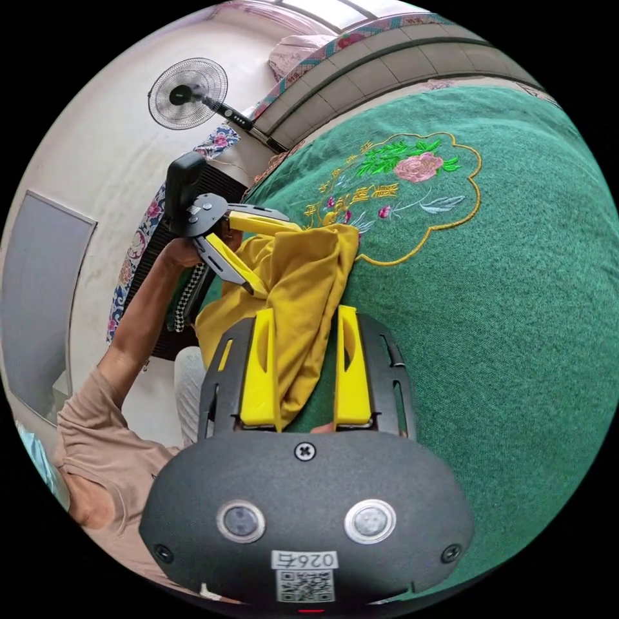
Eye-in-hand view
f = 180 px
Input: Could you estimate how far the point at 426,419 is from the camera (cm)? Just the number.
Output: 10.8
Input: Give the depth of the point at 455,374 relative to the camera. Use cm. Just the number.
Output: 10.5
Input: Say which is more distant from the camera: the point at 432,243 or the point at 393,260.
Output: point at 393,260
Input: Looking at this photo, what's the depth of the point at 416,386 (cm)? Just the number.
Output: 12.4
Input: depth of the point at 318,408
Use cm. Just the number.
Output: 18.6
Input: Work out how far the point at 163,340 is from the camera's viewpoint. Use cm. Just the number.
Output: 107.3
